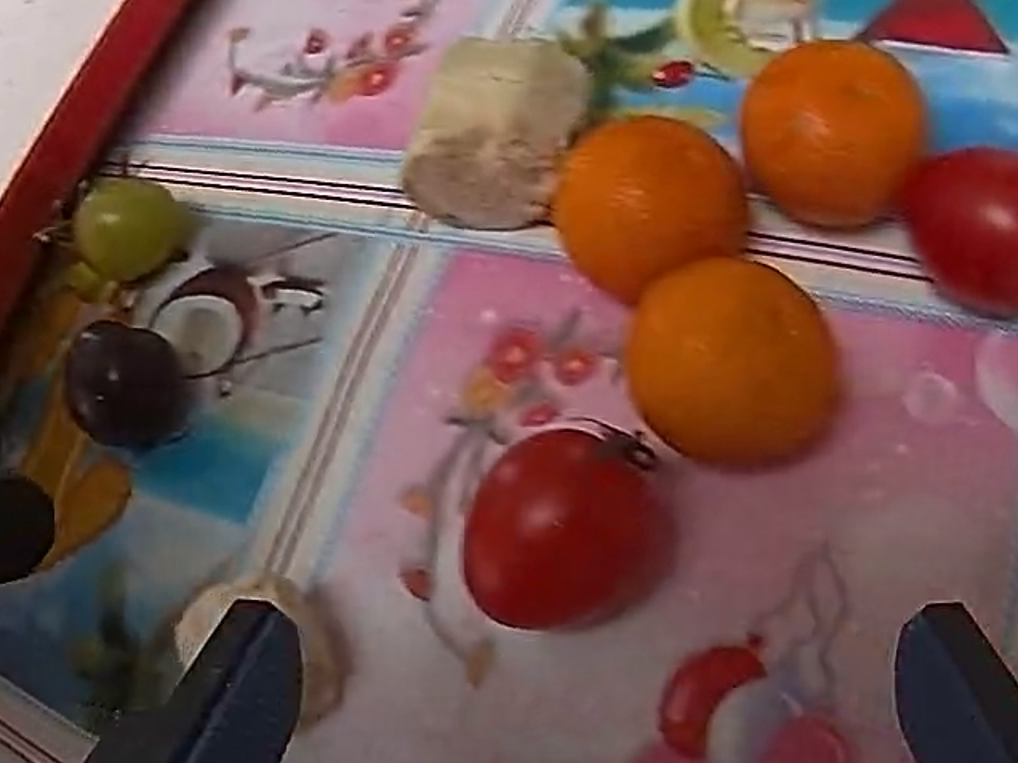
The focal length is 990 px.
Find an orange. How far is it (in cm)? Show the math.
Location: (732, 360)
Edge pixels: (709, 258), (754, 469)
Size in pixels = sqrt((754 - 709)**2 + (469 - 258)**2) = 216 px
Actual size ~ 3.5 cm
Distance from the camera = focal length * actual size / size in pixels = 990 * 3.5 / 216 = 16.0 cm
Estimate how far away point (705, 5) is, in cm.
22.6
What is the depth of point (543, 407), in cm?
18.9
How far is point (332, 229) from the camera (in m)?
0.223
